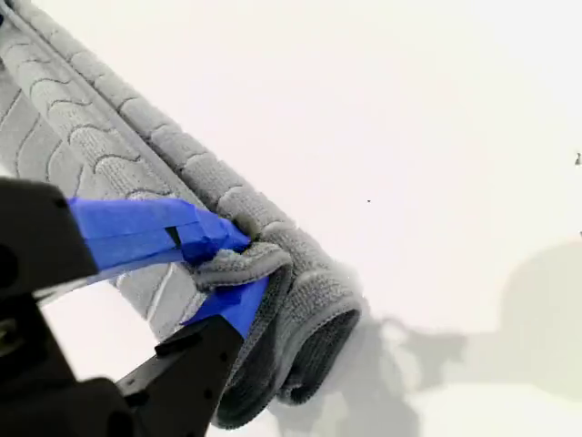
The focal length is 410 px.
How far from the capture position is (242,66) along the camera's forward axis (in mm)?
173

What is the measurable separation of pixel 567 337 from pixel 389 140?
85 mm

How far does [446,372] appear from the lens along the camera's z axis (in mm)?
148

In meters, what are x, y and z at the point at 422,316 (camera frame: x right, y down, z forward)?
(0.047, 0.036, 0.150)

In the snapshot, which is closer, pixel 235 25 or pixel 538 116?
pixel 538 116

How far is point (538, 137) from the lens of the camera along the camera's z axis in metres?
0.126

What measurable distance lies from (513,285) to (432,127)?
58mm

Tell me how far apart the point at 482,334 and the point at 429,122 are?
74 millimetres

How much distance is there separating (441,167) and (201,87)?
0.360ft

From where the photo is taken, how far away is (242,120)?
176 millimetres

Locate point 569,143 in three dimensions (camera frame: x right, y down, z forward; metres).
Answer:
(0.081, -0.022, 0.122)

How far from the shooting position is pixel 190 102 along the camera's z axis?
188 millimetres

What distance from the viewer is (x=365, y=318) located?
16.2 centimetres

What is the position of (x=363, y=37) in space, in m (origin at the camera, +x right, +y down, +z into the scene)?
(0.025, -0.064, 0.148)

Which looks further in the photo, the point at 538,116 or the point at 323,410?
the point at 323,410

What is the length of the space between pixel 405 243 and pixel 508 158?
0.143 ft

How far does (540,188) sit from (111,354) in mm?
204

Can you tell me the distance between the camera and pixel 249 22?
170 mm

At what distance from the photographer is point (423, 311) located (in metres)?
0.150

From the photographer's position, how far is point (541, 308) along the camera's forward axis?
0.130 m
